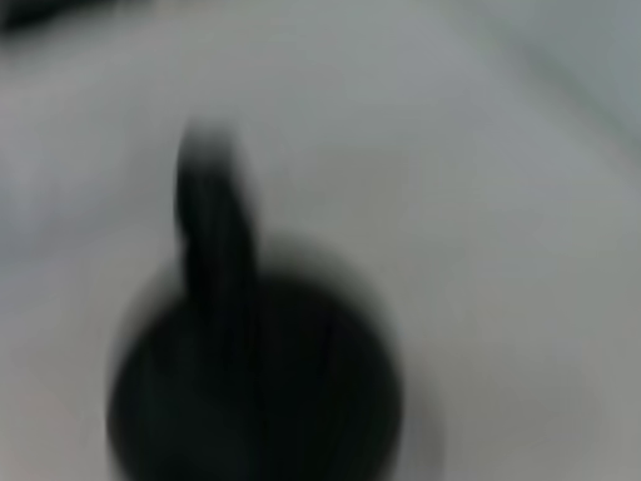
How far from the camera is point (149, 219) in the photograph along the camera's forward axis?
0.483 metres

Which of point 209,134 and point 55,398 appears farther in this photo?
point 209,134

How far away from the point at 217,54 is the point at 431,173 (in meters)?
0.233

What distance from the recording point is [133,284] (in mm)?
443

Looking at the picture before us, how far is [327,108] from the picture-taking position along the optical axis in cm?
55.3

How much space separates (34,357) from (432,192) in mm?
251

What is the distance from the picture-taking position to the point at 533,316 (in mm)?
398

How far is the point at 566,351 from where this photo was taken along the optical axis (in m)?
0.380

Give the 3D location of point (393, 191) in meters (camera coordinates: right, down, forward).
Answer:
(0.047, -0.031, 0.480)

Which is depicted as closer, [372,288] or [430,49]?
[372,288]

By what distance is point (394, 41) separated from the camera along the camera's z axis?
1.993ft

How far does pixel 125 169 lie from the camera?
1.716ft

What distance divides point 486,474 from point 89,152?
13.94 inches

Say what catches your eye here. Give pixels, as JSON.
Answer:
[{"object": "teapot", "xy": [256, 412]}]

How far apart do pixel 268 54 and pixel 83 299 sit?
272 millimetres

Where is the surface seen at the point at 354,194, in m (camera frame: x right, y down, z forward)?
(0.022, -0.029, 0.482)

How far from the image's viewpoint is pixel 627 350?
0.376 m
